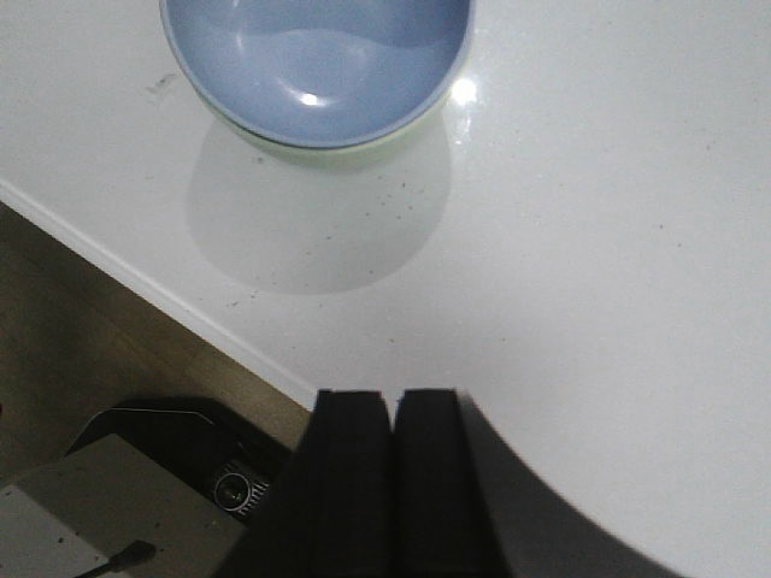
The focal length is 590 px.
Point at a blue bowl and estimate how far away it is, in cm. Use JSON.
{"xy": [306, 72], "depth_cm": 33.1}
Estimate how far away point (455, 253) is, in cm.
30.2
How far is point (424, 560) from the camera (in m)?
0.075
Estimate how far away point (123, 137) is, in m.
0.326
